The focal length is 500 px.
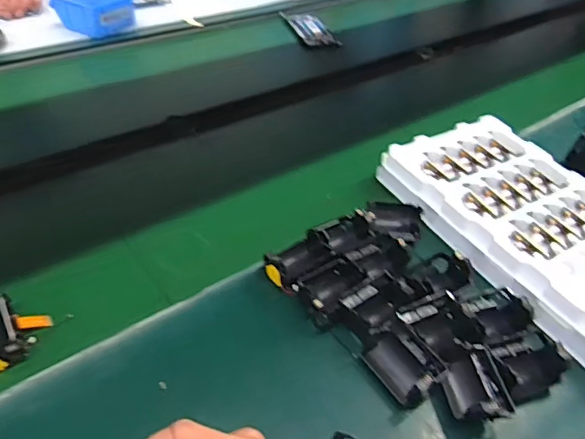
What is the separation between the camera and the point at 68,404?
448 millimetres

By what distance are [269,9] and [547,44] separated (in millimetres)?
1139

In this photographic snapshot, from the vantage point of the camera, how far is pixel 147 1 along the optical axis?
114.4cm

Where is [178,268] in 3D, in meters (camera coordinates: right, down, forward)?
(-0.132, 0.056, 0.580)

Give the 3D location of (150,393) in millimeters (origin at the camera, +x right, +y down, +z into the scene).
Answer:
(-132, 161, 470)

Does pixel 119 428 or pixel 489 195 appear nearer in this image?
pixel 119 428

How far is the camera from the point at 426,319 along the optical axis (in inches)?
21.25

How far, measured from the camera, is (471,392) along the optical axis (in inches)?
19.22

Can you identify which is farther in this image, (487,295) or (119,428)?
(487,295)

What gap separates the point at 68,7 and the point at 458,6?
147.4 cm

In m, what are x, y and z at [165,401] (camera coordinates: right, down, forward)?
(-0.118, 0.168, 0.468)

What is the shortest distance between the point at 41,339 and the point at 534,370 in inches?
19.83

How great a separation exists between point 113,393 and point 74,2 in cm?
81.0

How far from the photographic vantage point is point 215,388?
0.481 m

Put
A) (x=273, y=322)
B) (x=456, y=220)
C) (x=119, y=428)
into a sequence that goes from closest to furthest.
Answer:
1. (x=119, y=428)
2. (x=273, y=322)
3. (x=456, y=220)

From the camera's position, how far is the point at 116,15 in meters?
0.984

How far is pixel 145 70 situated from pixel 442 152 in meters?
0.640

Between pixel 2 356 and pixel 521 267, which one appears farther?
pixel 521 267

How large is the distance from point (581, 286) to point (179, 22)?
925mm

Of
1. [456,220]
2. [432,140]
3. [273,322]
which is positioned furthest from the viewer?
[432,140]

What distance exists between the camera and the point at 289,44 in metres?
1.073

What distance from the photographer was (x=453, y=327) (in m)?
0.535

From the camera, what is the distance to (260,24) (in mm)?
1142
